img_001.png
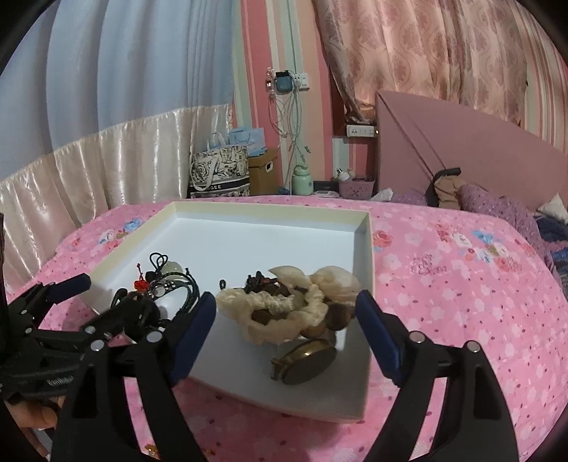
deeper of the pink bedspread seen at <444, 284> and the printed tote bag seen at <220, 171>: The printed tote bag.
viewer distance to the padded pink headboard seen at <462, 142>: 30.9 in.
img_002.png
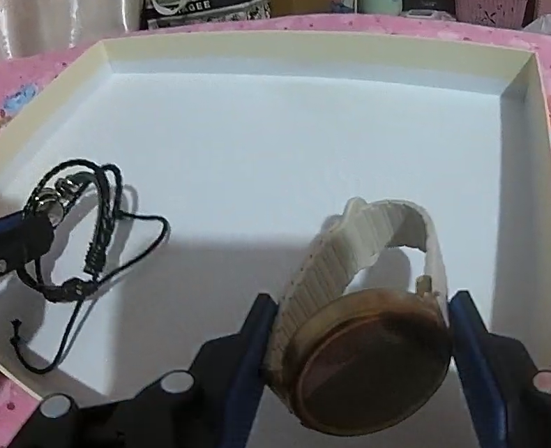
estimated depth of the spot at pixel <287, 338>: 4.1 in.
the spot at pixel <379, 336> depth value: 3.6 in.
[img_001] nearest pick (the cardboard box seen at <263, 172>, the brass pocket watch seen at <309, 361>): The brass pocket watch.
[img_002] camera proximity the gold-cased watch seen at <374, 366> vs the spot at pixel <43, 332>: The gold-cased watch seen at <374, 366>.
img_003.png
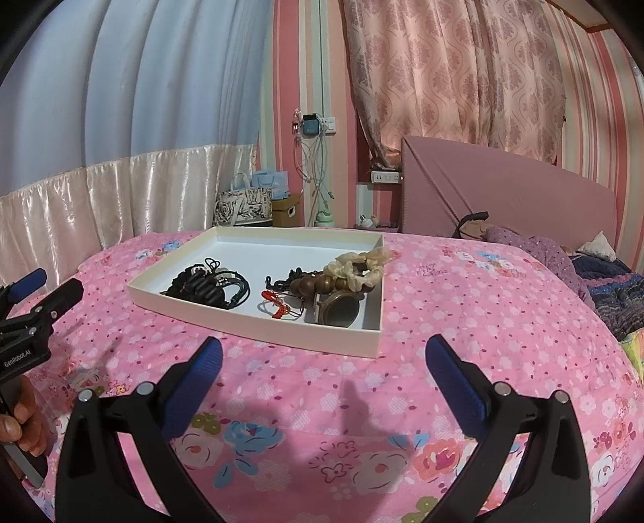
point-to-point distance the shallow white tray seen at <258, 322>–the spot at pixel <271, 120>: 50.3 in.
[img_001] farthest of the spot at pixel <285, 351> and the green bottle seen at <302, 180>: The green bottle seen at <302, 180>.
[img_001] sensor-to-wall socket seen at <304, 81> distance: 36.0 in.
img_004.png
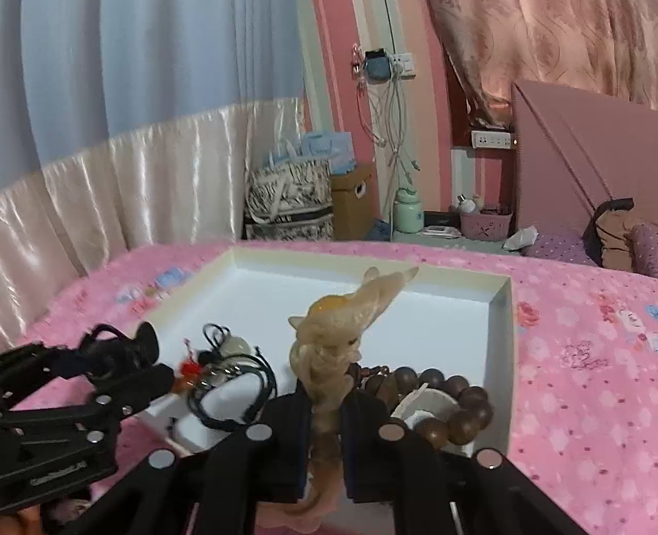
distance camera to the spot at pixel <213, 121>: 26.3 in.
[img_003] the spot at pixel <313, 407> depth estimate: 6.4 in.
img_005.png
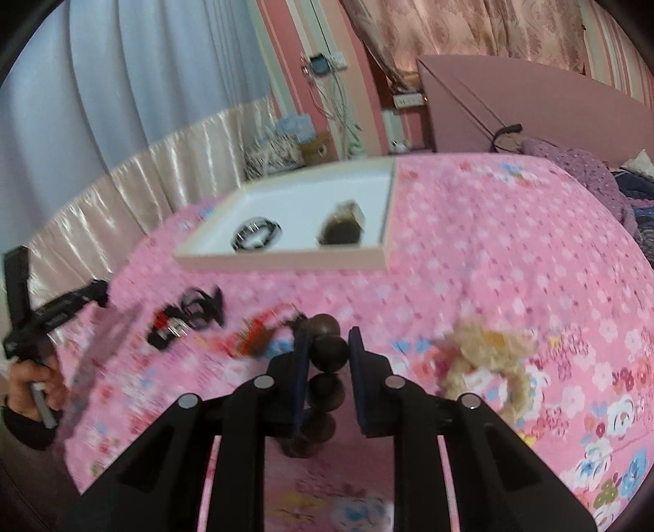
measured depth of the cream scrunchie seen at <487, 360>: 4.8 in.
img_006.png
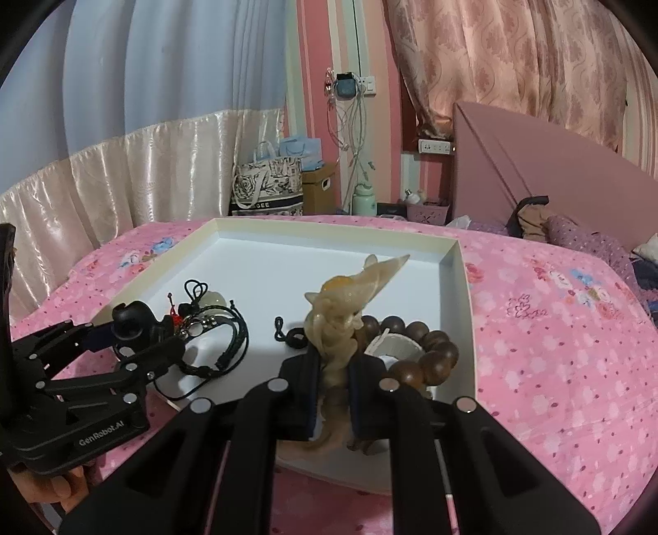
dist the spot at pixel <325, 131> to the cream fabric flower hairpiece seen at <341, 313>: 45.7 in.
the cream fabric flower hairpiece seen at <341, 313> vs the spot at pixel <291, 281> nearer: The cream fabric flower hairpiece seen at <341, 313>.
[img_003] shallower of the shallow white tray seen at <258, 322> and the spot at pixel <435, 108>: The shallow white tray seen at <258, 322>.
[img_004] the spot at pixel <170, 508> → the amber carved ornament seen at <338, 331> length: 2.8 in.
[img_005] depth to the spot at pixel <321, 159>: 45.2 in.
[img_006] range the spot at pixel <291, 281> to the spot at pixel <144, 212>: 21.8 in.
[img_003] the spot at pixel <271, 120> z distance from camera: 45.9 in.
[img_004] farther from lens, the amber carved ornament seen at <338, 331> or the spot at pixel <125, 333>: The spot at pixel <125, 333>.
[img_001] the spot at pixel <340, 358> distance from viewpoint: 5.8 in.
